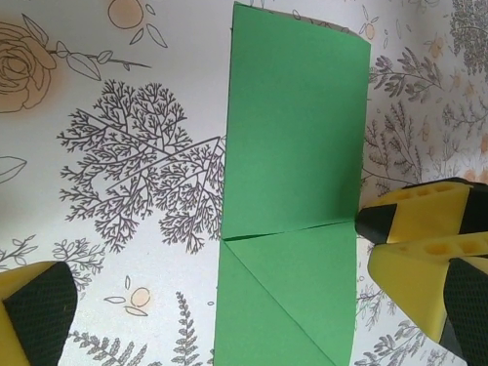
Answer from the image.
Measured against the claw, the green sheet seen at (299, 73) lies right.
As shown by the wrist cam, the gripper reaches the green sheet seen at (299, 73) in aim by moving up.
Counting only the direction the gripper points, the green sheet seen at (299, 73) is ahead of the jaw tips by 4.5 inches.
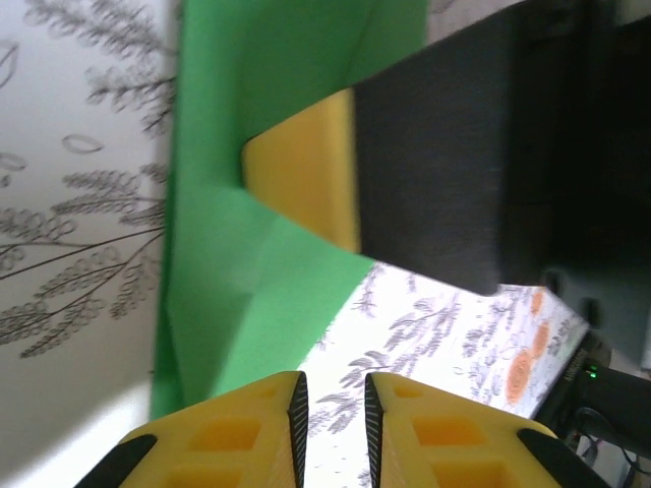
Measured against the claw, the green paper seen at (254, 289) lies left.
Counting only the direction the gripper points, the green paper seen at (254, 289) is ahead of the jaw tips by 1.3 inches.
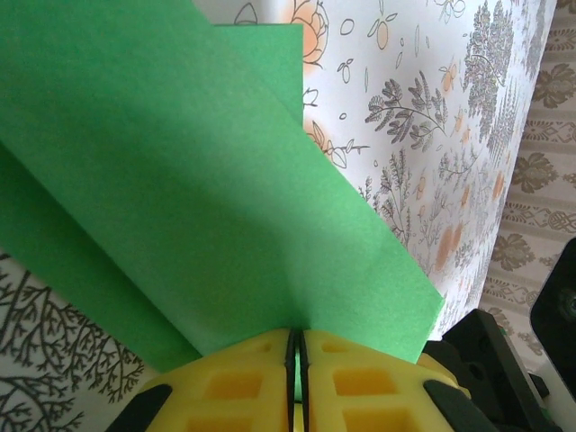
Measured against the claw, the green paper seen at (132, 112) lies left.
